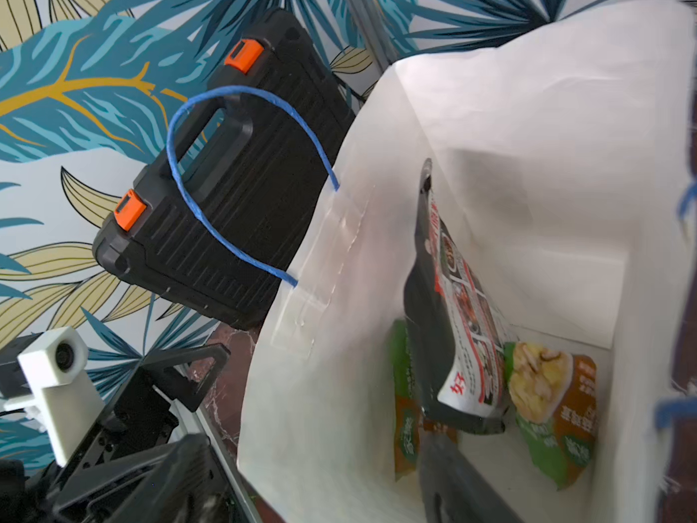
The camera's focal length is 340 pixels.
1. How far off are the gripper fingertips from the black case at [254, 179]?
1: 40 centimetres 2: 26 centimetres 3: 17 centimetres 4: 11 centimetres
1
